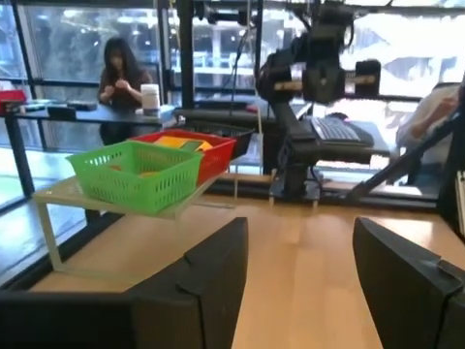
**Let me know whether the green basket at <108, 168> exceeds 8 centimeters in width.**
Yes

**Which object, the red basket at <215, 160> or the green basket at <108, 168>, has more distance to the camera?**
The red basket

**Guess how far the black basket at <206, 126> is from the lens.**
114.4 centimeters

